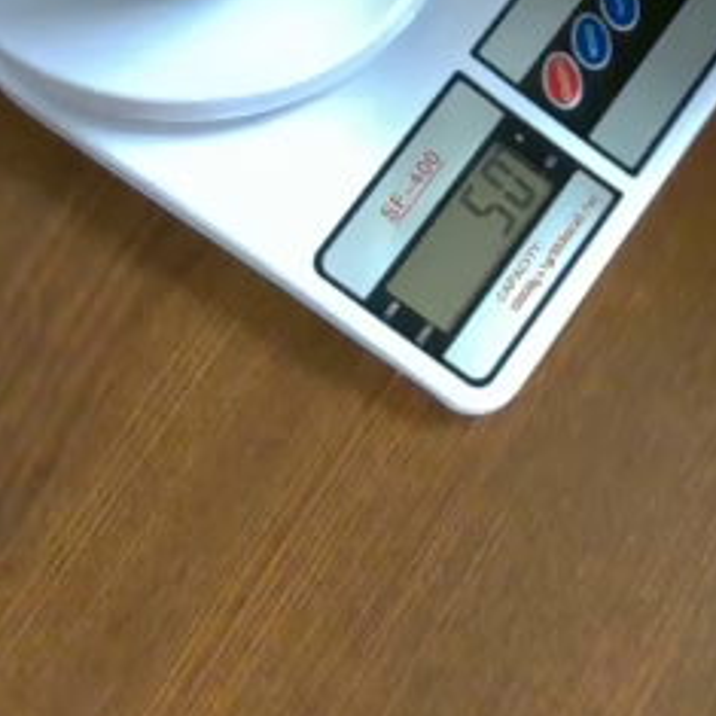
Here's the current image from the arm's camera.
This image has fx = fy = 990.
- Need depth of the display from the camera. Measure in inches. Return JSON.
- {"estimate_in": 10.4}
- Range to the scale (inches)? Return JSON.
- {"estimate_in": 10.4}
- Measured side to side, is the display larger than 2 in? Return JSON.
- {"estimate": false}
- How far does the display extend at its longest (inches)? Return JSON.
- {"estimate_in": 2.0}
